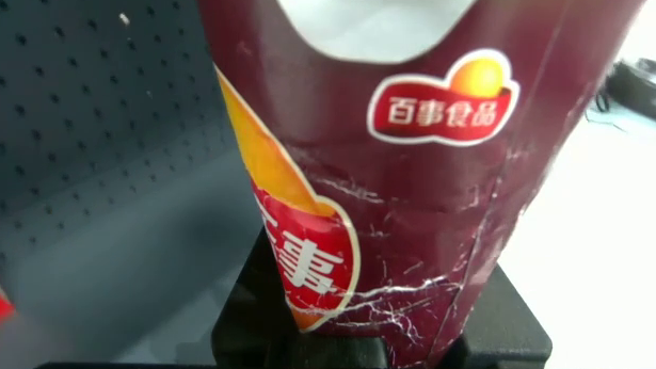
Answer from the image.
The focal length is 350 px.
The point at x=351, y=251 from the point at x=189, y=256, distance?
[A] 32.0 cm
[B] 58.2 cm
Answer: A
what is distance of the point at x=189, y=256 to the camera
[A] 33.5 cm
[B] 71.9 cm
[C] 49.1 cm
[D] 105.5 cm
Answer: A
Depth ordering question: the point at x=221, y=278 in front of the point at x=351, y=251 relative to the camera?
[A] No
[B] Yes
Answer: A
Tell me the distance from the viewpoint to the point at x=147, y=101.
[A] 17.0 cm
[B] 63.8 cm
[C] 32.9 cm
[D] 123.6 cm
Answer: C
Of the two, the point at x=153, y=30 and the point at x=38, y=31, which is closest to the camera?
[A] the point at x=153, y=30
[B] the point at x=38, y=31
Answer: B
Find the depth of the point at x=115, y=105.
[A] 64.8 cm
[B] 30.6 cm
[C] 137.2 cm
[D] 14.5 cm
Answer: B
